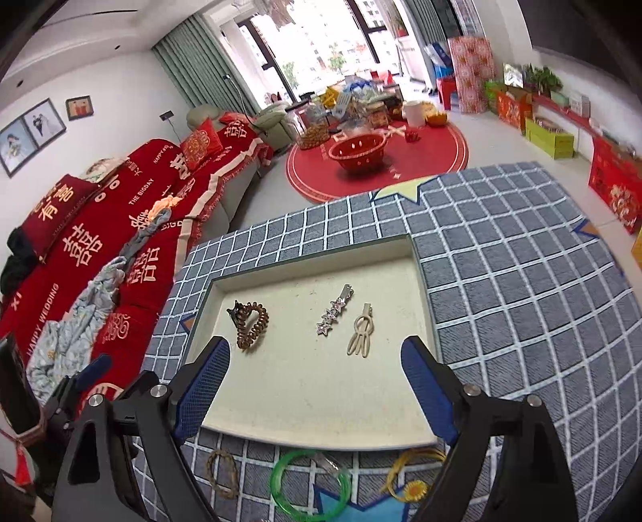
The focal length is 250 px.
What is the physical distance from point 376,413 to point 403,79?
4.772 meters

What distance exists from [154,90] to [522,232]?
11.396 feet

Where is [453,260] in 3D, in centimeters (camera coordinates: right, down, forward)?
(15.1, -0.3, 25.4)

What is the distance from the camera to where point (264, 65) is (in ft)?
10.745

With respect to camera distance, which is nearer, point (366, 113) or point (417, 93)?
point (366, 113)

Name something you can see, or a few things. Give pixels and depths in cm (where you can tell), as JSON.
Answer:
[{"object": "grey checked desk", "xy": [522, 281], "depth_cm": 19.8}, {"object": "shallow cream square tray", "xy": [418, 281]}]

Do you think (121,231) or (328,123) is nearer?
(328,123)

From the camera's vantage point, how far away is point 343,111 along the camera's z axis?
1.001 m

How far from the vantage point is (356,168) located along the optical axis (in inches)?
26.51

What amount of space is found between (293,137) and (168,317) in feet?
7.592

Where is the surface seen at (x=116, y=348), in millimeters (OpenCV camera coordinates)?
(-736, 304, 620)

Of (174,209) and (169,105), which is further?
(169,105)

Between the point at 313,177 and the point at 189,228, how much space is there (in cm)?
69.4

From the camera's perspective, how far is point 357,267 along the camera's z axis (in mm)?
298

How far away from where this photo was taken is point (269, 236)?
0.436 metres

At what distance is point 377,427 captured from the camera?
0.560 ft

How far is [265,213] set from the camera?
1.690m

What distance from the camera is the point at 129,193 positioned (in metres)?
1.326
